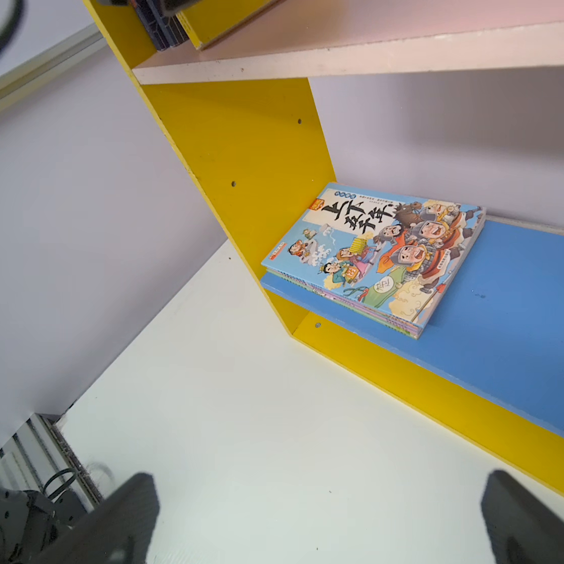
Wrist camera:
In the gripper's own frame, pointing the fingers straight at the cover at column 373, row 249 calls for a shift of 0.070 m to the right and 0.050 m down.
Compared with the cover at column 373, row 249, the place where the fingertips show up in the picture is lower.
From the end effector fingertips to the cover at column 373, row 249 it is 0.349 m.
